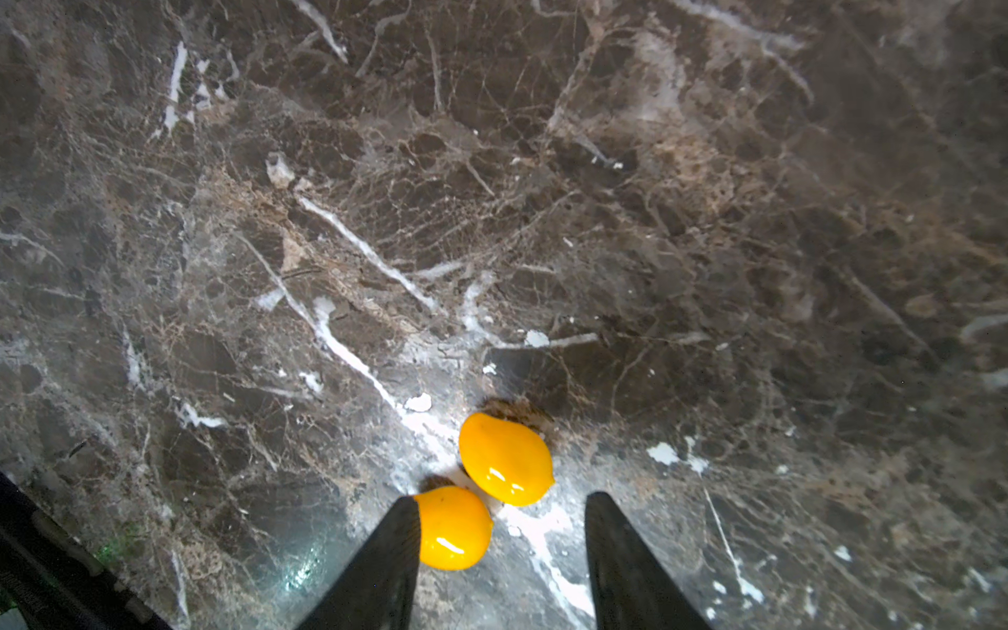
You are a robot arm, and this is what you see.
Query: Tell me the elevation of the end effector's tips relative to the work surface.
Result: 2.1 inches
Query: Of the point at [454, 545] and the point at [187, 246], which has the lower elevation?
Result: the point at [187, 246]
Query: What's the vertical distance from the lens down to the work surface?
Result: 5.7 inches
